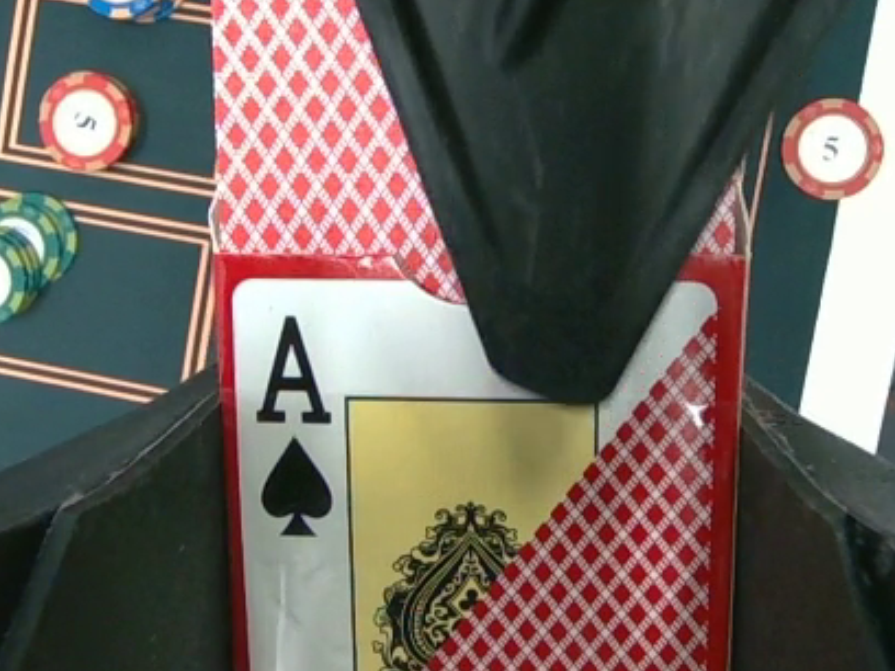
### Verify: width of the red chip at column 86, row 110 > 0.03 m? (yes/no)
Yes

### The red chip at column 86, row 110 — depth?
35.2 cm

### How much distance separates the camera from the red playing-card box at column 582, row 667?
10.7 cm

